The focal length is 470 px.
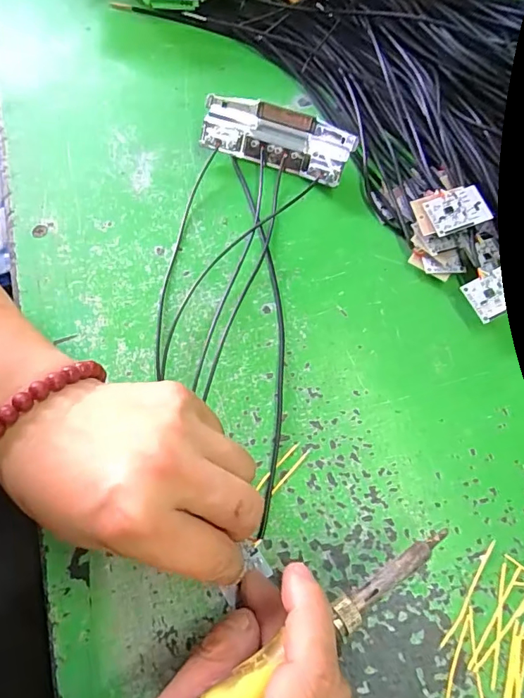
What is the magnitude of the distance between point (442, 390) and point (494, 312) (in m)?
0.054

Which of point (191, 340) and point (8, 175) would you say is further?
point (8, 175)

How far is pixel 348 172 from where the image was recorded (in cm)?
31.4

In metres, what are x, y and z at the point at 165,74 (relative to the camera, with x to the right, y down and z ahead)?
(-0.072, -0.204, 0.349)

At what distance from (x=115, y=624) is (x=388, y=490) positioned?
5.70 inches

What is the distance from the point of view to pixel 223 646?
186 millimetres

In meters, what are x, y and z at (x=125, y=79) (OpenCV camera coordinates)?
(-0.100, -0.198, 0.347)

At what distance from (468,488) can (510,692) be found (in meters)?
0.087

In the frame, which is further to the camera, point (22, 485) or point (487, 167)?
point (487, 167)

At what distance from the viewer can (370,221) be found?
303 mm

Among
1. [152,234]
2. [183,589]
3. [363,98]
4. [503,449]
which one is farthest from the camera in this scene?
[363,98]

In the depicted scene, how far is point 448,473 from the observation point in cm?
24.4

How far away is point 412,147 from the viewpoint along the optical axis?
0.317 meters

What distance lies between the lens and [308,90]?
34.2 cm

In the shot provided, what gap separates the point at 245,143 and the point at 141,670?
0.302m

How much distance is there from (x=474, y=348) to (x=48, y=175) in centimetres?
29.0

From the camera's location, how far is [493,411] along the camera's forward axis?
0.257m

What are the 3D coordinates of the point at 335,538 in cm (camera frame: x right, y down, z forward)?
(3.6, 9.4, 23.2)

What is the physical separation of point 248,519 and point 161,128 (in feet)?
0.883

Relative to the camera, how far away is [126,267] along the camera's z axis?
287 mm

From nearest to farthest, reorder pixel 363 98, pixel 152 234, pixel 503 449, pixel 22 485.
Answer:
pixel 22 485 < pixel 503 449 < pixel 152 234 < pixel 363 98

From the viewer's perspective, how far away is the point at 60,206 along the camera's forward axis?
0.303m
